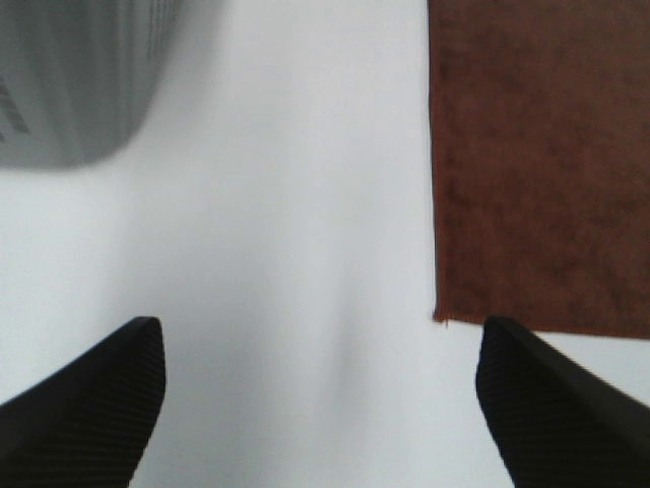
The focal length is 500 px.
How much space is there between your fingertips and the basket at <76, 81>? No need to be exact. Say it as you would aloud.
One hundred fourteen millimetres
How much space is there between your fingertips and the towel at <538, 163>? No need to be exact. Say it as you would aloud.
Two hundred ninety-seven millimetres
